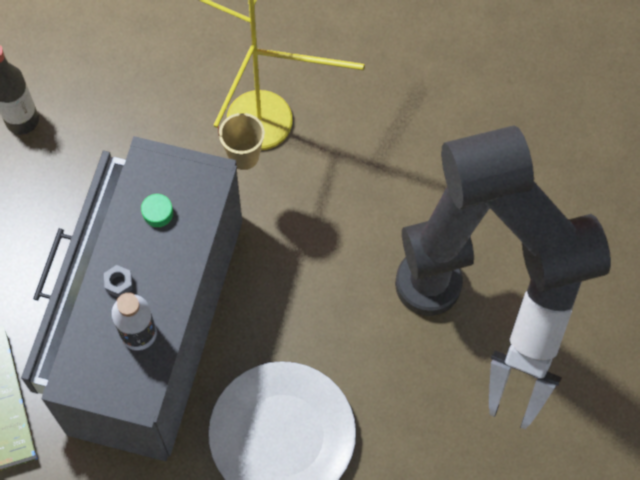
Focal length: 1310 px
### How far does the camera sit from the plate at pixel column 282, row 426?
around 2.07 m

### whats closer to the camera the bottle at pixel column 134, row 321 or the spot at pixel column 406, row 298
the bottle at pixel column 134, row 321

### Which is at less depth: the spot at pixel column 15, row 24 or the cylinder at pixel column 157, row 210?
the cylinder at pixel column 157, row 210

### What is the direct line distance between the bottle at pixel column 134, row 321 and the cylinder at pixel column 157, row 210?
around 0.22 m

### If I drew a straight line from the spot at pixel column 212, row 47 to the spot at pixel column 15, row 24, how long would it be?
around 0.36 m

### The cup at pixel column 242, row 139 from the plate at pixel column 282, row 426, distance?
around 0.46 m

